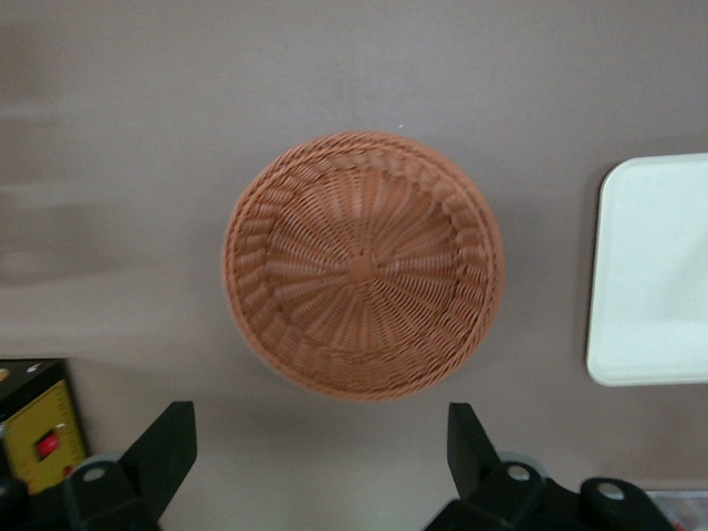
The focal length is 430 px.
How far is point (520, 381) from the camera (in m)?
0.530
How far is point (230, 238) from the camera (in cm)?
43.8
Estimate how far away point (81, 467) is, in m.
0.104
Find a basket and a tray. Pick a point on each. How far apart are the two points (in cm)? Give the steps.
Basket: pixel (363, 267), depth ≈ 48.5 cm
Tray: pixel (652, 276), depth ≈ 48.2 cm
Gap across the image ≈ 32.6 cm
Depth gap = 48.5 - 48.2 = 0.3 cm
Straight-line distance = √(gap across the image² + depth gap²) = √(32.6² + 0.3²) = 32.6 cm
